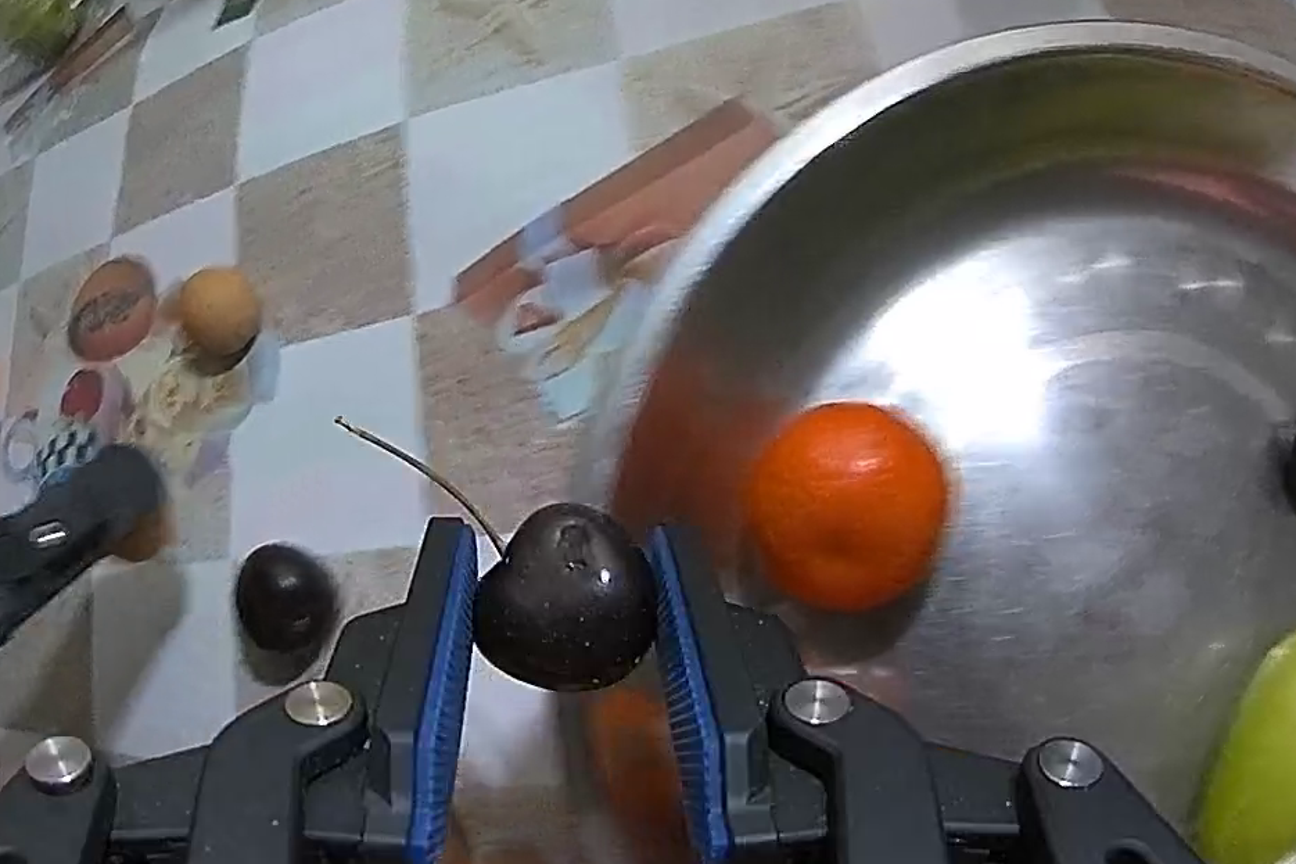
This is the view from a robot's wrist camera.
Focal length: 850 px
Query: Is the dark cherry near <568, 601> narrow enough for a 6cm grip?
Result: Yep.
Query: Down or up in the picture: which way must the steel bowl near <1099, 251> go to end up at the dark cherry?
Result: down
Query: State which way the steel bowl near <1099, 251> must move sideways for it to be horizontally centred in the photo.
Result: left
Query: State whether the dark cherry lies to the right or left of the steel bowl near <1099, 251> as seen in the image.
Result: left
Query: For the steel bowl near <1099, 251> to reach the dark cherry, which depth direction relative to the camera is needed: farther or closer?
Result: closer
